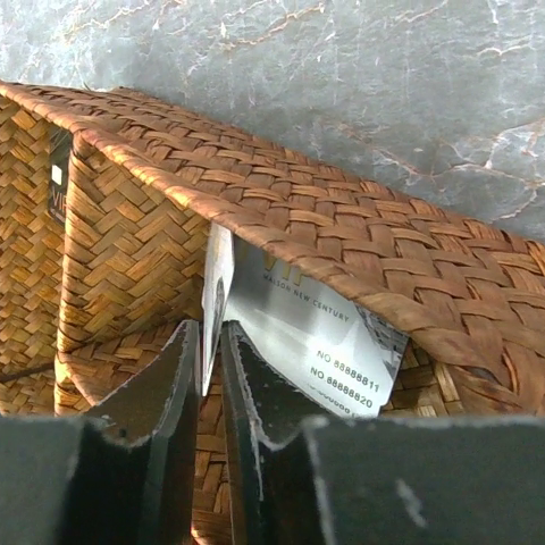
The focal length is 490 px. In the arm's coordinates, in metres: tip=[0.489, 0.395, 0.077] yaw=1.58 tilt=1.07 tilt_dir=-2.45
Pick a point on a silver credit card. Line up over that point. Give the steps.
Silver credit card: pixel (303, 328)
Spot straight below the gripper: (282, 314)
Error right in the picture ≈ 0.010 m
Error up in the picture ≈ -0.003 m
Picture right, in the arm's axes = (cos(yaw), sin(yaw)) = (cos(1.58), sin(1.58)) = (-0.009, 1.000)
Picture up, in the arm's axes = (-sin(yaw), cos(yaw)) = (-1.000, -0.009)
Move = error right * picture right + error up * picture up = 0.010 * (-0.009, 1.000) + (-0.003) * (-1.000, -0.009) = (0.003, 0.010) m
New position = tip + move = (0.489, 0.395) + (0.003, 0.010) = (0.492, 0.405) m
Length of the move = sqrt(0.003^2 + 0.010^2) = 0.010 m
Lined up before moving (within 0.02 m)? 0.010 < 0.02, so yes
